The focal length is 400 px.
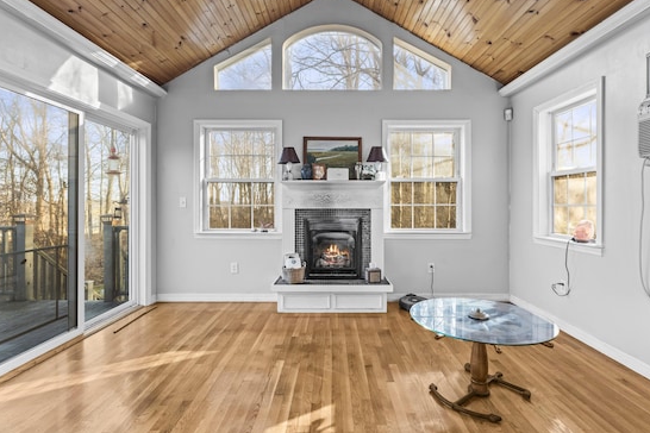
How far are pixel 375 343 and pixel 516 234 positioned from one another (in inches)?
87.8

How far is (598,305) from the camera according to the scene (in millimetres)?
3087

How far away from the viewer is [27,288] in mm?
3031

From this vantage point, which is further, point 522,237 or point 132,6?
point 522,237

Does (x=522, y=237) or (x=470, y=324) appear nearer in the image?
(x=470, y=324)

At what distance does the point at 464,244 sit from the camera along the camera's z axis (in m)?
4.61

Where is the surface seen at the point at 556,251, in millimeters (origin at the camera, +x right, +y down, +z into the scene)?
(2174, 329, 3637)

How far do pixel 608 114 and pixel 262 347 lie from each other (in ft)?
10.7

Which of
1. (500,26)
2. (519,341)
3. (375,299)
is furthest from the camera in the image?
(375,299)

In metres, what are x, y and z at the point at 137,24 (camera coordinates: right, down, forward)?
(-1.61, -1.66, 3.43)

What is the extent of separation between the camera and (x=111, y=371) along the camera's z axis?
2819 mm

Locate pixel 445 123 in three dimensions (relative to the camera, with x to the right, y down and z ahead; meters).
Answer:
(1.42, -1.10, 4.57)

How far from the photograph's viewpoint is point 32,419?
7.30 ft

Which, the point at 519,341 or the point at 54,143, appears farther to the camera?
the point at 54,143

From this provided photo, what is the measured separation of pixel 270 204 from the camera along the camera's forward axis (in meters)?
4.78

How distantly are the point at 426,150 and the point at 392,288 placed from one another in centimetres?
171

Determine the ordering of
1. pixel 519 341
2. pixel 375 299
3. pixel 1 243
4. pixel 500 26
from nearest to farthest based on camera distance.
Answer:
pixel 519 341 → pixel 1 243 → pixel 500 26 → pixel 375 299

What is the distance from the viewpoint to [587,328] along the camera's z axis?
322cm

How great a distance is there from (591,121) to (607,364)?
196 centimetres

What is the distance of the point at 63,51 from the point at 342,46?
9.33 ft

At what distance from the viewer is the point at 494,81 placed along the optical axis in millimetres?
4542

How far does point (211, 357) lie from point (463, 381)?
184 centimetres

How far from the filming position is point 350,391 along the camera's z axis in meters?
2.46
